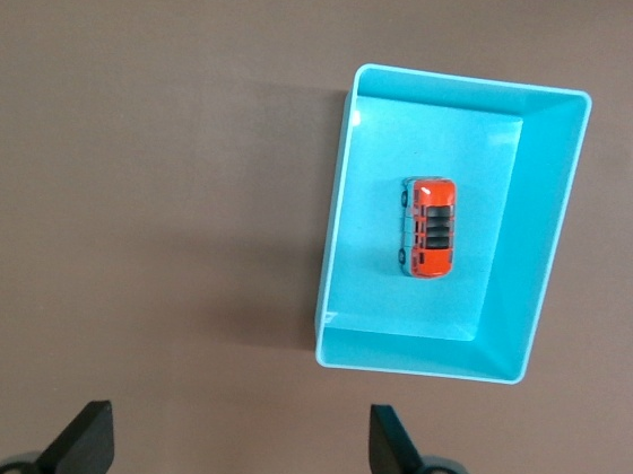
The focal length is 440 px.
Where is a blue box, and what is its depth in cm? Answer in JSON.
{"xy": [505, 139], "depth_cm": 53.9}
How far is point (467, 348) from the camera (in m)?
0.564
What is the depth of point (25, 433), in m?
0.604
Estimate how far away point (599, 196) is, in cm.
55.6
